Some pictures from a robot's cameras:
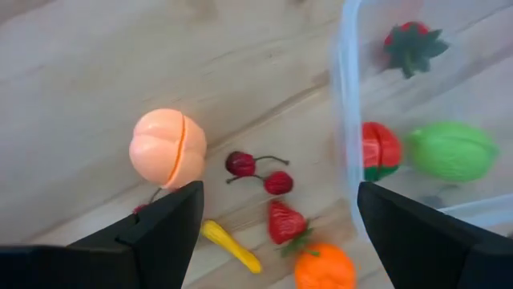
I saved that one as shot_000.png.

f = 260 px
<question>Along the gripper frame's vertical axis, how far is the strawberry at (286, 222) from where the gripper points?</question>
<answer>down: 7.4 cm</answer>
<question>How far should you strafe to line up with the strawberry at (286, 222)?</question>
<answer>right: 1.2 cm</answer>
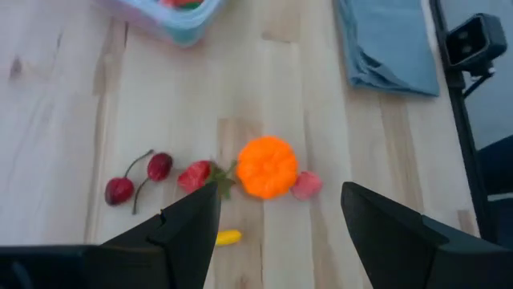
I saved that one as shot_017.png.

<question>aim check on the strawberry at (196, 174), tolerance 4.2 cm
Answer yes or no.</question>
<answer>no</answer>
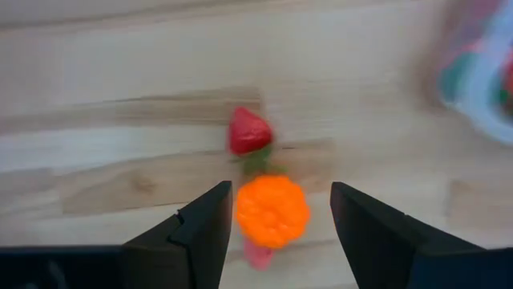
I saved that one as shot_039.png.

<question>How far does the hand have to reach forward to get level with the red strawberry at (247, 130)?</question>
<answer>6.7 cm</answer>
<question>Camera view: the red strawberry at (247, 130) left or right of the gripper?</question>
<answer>left</answer>
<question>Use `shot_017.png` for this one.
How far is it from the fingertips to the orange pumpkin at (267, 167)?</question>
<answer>9.7 cm</answer>
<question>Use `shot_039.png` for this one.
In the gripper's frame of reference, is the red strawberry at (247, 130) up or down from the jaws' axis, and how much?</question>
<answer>up: 0.8 cm</answer>
